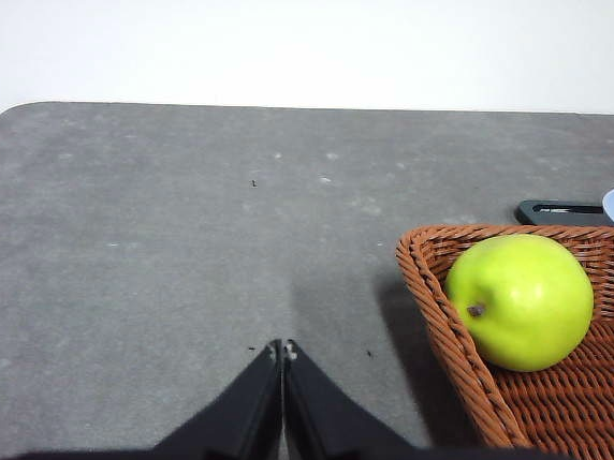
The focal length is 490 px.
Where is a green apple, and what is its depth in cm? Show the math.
Location: (519, 290)
Edge pixels: (490, 238), (559, 361)
Size in the image = sqrt((559 - 490)^2 + (361 - 238)^2) = 141 px
Physical size ≈ 7.1 cm
Depth = focal length * physical size / size in the image = 490 * 7.1 / 141 = 24.7 cm
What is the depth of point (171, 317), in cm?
32.6
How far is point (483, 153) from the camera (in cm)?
61.7
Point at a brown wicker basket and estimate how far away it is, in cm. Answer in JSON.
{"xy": [559, 407], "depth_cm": 25.7}
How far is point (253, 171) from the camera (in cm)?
54.3
